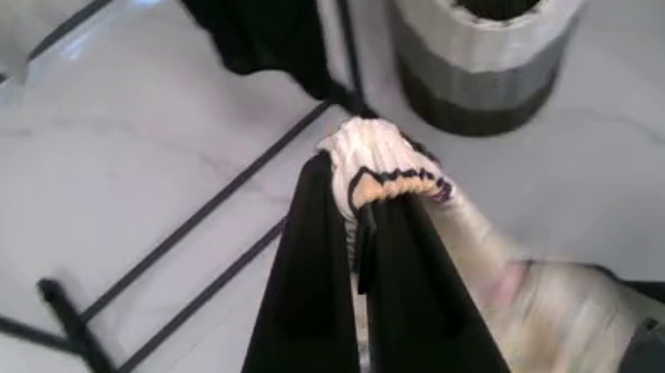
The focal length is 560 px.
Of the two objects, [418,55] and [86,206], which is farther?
[86,206]

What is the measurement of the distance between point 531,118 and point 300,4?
23.92 inches

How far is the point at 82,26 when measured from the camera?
1.401 meters

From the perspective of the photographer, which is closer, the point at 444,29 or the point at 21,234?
the point at 444,29

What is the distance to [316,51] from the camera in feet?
2.539

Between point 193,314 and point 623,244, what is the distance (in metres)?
0.775

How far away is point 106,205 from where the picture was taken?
1.163 meters

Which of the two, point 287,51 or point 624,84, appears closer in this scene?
point 287,51

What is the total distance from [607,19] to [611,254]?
527 millimetres

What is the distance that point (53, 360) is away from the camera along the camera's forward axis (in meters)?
1.021

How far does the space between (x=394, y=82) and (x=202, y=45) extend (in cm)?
48.5

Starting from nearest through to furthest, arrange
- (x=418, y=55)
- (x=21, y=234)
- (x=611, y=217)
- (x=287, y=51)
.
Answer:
(x=287, y=51) < (x=418, y=55) < (x=611, y=217) < (x=21, y=234)

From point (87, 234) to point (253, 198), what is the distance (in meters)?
0.361

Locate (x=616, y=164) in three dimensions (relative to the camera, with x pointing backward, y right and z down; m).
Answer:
(-1.051, 0.522, -0.041)

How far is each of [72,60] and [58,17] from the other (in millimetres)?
119

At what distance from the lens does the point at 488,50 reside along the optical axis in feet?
2.479

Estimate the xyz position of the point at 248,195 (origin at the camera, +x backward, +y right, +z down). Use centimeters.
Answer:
(-112.6, -17.3, 1.8)

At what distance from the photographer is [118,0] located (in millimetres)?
1421

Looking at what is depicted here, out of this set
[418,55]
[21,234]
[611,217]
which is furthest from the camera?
[21,234]

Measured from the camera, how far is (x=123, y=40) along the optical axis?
137.6 centimetres

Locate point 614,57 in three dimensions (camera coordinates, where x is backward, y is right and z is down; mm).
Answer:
(-1152, 571, -263)

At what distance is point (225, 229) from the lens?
1098 millimetres

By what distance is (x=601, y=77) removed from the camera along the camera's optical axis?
113.4cm
